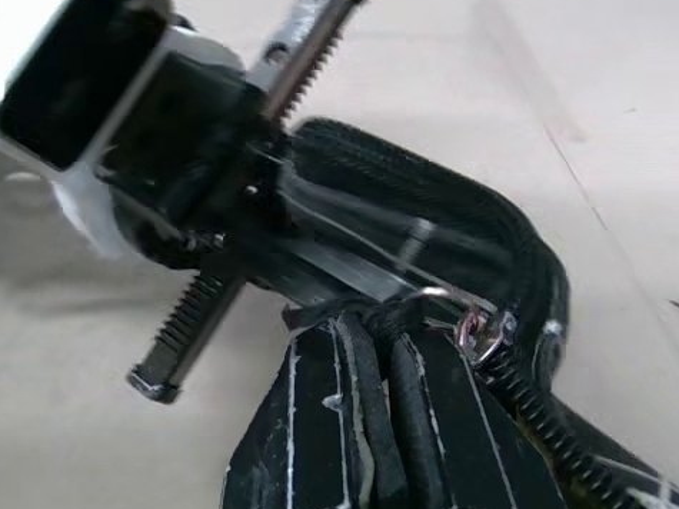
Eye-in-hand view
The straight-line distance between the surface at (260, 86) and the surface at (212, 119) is 1.5 cm.
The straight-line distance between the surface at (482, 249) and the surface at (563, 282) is 1.5 cm.
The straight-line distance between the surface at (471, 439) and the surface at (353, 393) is 1.5 cm.
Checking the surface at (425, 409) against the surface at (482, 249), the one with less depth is the surface at (425, 409).
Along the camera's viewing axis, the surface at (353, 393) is 7.0 cm out.
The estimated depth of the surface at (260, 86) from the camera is 13.3 cm.
